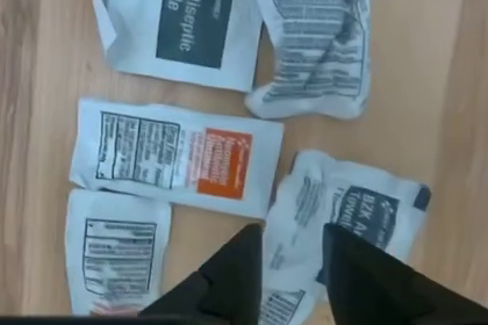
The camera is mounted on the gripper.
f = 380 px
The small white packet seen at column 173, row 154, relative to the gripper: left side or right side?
To grasp the small white packet seen at column 173, row 154, the jaws have to slide left.
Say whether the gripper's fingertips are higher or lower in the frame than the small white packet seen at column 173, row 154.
In the frame, the gripper's fingertips appear lower than the small white packet seen at column 173, row 154.
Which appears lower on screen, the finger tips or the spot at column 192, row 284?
In the shot, the spot at column 192, row 284 appears lower than the finger tips.
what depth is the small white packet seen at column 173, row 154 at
The camera is separated from the small white packet seen at column 173, row 154 by 11.6 cm.
